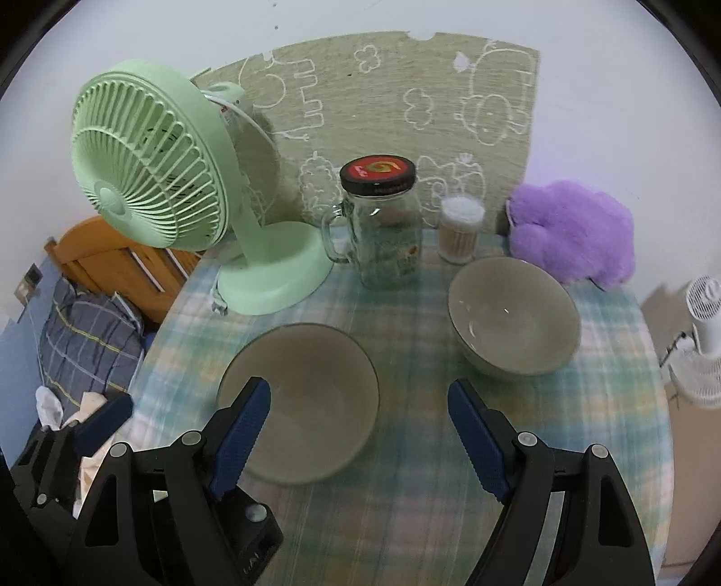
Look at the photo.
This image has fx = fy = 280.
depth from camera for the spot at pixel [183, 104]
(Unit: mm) ~108 millimetres
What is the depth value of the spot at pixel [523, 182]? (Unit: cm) ~29.8 centimetres
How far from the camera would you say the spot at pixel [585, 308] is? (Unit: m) ~0.267 metres
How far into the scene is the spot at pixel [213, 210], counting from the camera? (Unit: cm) ~18.4 centimetres
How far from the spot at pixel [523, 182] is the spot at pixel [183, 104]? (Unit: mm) ~382 millimetres
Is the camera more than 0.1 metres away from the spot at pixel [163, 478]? No
